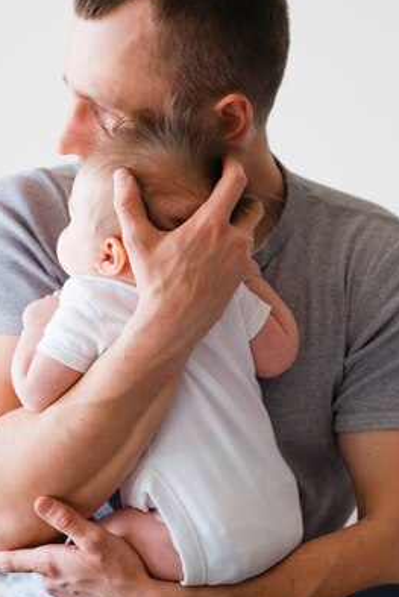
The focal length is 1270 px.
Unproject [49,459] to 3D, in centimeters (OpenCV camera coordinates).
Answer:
(-14, 15, 119)

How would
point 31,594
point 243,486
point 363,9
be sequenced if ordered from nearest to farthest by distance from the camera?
point 243,486 → point 31,594 → point 363,9

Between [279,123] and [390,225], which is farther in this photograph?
[279,123]

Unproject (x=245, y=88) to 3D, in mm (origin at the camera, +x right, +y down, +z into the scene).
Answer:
(52, -237, 1447)

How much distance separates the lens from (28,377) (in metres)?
1.20

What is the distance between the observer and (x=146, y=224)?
46.6 inches

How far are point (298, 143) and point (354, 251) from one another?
4.89 feet

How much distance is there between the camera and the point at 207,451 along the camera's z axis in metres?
1.18

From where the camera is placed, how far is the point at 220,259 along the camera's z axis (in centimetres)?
121

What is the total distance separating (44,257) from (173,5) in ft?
1.02

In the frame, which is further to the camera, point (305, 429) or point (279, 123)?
point (279, 123)

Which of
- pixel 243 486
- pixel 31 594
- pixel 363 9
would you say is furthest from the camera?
pixel 363 9

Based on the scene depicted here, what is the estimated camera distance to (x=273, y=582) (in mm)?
1214

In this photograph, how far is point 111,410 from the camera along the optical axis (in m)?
1.17

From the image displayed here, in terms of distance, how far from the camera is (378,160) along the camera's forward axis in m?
2.84

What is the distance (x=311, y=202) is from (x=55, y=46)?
1.81m

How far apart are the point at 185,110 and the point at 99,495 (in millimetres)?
425

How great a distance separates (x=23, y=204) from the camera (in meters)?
1.45

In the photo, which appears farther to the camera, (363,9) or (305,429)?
(363,9)

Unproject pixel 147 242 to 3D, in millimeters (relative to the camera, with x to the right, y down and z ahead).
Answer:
(-48, -52, 1183)

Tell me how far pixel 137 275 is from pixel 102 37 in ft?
1.08

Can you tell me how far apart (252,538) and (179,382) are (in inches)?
6.3

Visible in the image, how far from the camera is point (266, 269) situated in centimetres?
144
